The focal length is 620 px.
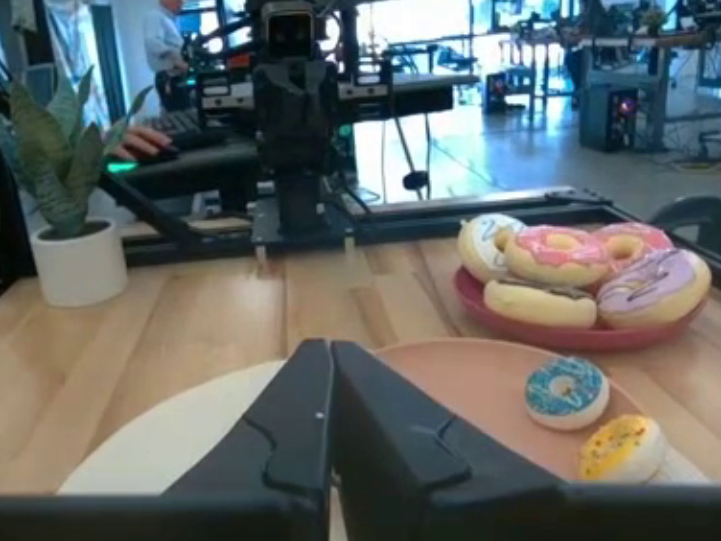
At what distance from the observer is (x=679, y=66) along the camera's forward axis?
4716 millimetres

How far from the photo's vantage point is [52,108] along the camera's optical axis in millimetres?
588

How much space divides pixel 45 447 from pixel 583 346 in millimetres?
392

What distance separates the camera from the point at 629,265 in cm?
50.7

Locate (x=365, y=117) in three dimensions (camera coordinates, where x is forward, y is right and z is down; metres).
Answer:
(0.608, 0.003, -0.148)

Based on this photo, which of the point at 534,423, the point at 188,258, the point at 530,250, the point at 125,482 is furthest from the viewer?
the point at 188,258

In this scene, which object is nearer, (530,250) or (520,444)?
(520,444)

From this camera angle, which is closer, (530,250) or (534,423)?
(534,423)

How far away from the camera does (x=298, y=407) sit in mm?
78

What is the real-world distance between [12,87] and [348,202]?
40.9 centimetres

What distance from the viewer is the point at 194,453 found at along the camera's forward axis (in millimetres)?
387

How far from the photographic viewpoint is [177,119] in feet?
3.587

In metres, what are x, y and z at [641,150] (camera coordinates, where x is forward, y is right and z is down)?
(4.634, 1.938, -0.840)

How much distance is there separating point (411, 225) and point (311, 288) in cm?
18.3

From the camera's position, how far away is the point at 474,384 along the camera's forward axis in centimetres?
43.9

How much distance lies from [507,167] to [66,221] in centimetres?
408.5

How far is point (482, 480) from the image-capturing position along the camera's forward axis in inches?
2.47

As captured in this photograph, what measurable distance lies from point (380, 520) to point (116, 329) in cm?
54.6

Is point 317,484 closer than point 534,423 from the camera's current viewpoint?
Yes

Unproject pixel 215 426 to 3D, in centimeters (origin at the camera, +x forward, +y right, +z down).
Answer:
(41.4, -9.8, 10.6)

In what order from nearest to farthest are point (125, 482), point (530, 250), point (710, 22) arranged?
point (125, 482), point (530, 250), point (710, 22)

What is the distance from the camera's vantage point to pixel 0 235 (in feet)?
2.263

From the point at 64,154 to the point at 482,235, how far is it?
404 millimetres
